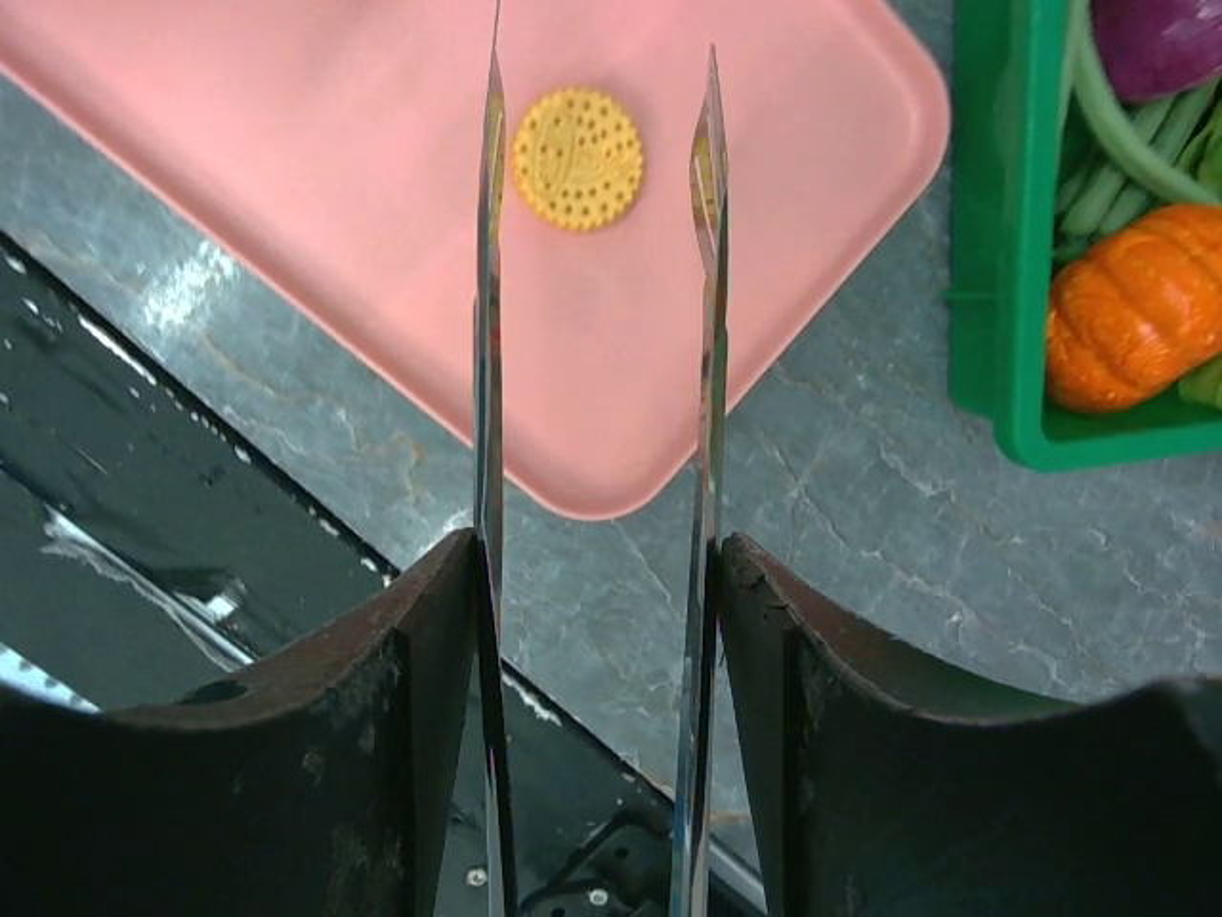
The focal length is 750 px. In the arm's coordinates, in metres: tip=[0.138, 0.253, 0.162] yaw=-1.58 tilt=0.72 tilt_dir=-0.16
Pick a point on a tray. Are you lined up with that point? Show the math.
Tray: at (308, 128)
Where the gripper would land if lowered straight down: (548, 440)
Gap right in the image ≈ -0.081 m
Gap up in the image ≈ 0.111 m
Image right, in the arm's axes = (cos(yaw), sin(yaw)) = (cos(-1.58), sin(-1.58)) = (-0.009, -1.000)
Image up, in the arm's axes = (-sin(yaw), cos(yaw)) = (1.000, -0.009)
Move = gap right × image right + gap up × image up = -0.081 × (-0.009, -1.000) + 0.111 × (1.000, -0.009) = (0.112, 0.080) m
Goal = tip + move = (0.138, 0.253) + (0.112, 0.080) = (0.250, 0.333) m
Distance to move = √(0.112² + 0.080²) = 0.138 m
Lined up (within 0.02 m)? 0.138 ≥ 0.02, so no
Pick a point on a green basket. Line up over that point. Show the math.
Green basket: at (1007, 42)
Where the gripper would land if lowered straight down: (548, 440)
Gap right in the image ≈ 0.157 m
Gap up in the image ≈ 0.138 m
Image right, in the arm's axes = (cos(yaw), sin(yaw)) = (cos(-1.58), sin(-1.58)) = (-0.009, -1.000)
Image up, in the arm's axes = (-sin(yaw), cos(yaw)) = (1.000, -0.009)
Move = gap right × image right + gap up × image up = 0.157 × (-0.009, -1.000) + 0.138 × (1.000, -0.009) = (0.137, -0.158) m
Goal = tip + move = (0.138, 0.253) + (0.137, -0.158) = (0.275, 0.095) m
Distance to move = √(0.137² + (-0.158)²) = 0.209 m
Lined up before moving (within 0.02 m)? 0.209 ≥ 0.02, so no
